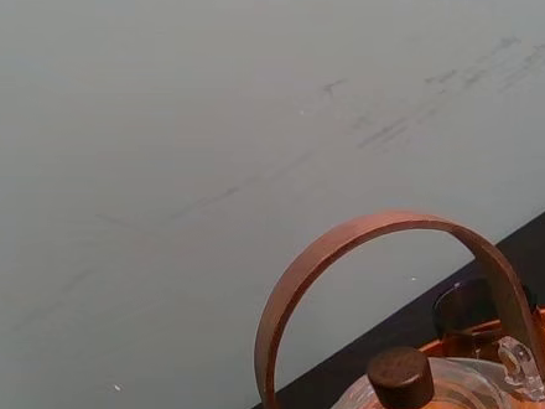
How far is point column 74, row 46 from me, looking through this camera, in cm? 34.5 cm.
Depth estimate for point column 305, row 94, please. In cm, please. 39.4 cm.
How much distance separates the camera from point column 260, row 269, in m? 0.410 m.
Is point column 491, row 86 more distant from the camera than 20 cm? Yes.
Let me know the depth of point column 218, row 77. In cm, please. 37.4 cm.
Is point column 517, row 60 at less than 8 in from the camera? No.
